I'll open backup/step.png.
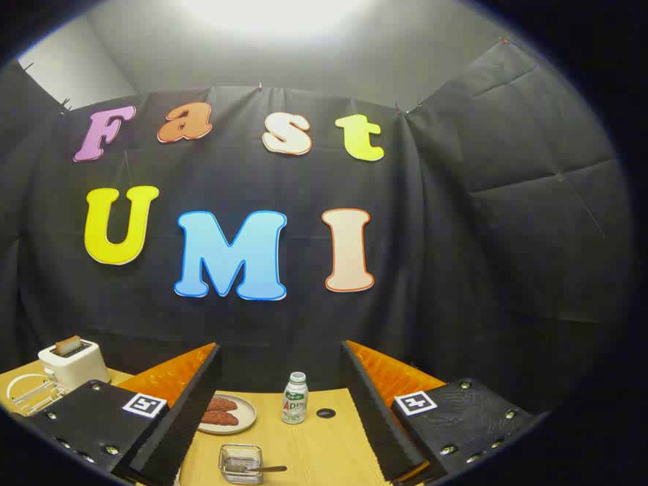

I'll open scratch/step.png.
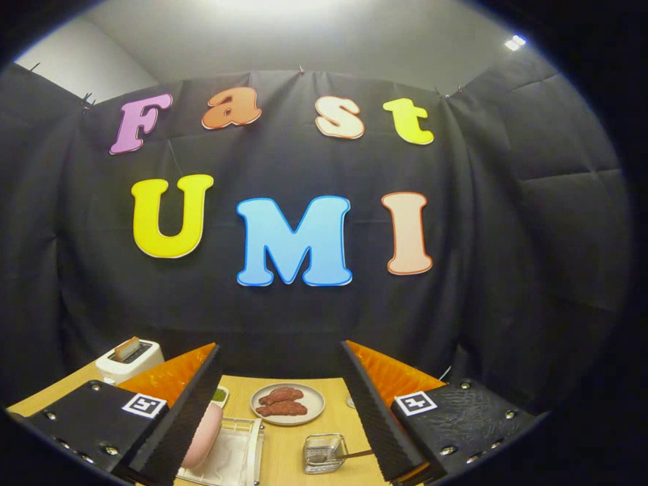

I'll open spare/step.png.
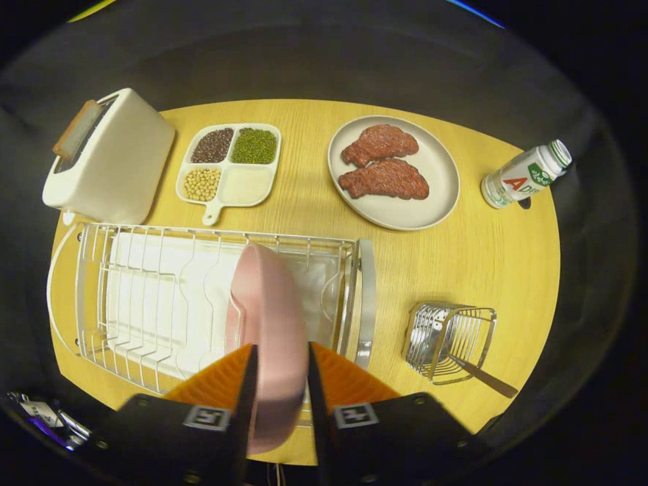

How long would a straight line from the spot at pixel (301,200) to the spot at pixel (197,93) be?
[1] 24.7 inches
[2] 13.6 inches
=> 2
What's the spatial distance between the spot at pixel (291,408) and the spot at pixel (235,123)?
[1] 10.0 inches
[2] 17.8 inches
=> 2
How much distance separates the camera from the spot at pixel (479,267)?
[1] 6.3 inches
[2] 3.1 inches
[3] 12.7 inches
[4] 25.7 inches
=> 3
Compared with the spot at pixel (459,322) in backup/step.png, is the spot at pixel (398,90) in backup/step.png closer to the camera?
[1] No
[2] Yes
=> 1
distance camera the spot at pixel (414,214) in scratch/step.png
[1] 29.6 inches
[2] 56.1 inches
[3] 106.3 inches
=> 1
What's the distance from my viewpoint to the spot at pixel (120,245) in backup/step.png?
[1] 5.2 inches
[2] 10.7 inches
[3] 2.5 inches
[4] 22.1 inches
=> 4
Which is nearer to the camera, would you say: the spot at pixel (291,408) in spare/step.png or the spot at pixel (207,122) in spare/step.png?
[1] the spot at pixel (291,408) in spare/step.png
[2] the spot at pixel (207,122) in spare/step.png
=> 1
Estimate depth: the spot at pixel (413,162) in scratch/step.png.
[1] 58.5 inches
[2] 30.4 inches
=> 2
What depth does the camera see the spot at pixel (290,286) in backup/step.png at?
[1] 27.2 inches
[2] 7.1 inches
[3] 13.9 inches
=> 1
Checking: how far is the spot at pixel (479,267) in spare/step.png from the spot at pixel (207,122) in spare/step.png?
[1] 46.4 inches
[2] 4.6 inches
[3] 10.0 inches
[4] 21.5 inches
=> 4
